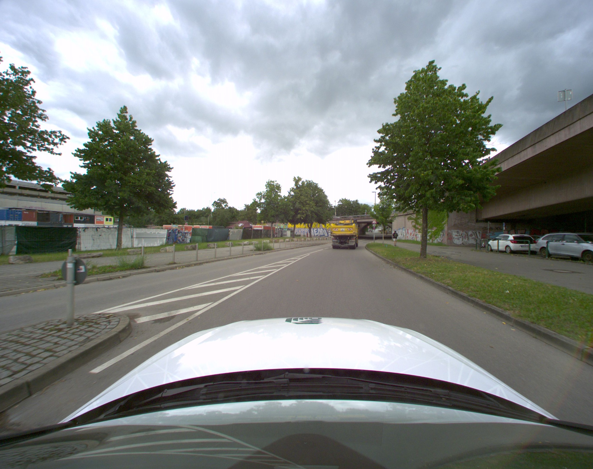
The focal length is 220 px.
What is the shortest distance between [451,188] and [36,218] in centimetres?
8628

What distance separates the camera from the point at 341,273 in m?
8.82

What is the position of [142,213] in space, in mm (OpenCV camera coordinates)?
(-13089, -1577, 18370)

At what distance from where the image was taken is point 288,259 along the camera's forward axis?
1386 centimetres

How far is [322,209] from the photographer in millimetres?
52248

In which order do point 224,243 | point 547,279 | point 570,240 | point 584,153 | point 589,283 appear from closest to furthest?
point 589,283
point 547,279
point 570,240
point 584,153
point 224,243

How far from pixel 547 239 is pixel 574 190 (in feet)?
18.5

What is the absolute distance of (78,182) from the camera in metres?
13.9

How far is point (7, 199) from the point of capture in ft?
228

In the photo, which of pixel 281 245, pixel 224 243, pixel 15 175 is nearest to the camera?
pixel 15 175

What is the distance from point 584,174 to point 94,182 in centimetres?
3213

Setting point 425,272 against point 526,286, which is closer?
point 526,286

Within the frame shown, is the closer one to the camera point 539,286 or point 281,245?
point 539,286

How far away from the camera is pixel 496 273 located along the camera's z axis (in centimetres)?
720

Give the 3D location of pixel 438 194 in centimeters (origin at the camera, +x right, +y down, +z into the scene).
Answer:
(601, -164, 964)

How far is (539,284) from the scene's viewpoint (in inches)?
219

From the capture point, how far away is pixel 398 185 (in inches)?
420

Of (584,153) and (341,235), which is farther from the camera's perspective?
(341,235)

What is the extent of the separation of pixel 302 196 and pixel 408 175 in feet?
115

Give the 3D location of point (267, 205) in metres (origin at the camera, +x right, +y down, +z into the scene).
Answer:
(-5.39, -4.46, 36.14)

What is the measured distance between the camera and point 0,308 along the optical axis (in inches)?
177

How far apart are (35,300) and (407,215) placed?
46428 millimetres

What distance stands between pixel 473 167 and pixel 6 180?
66.1 ft
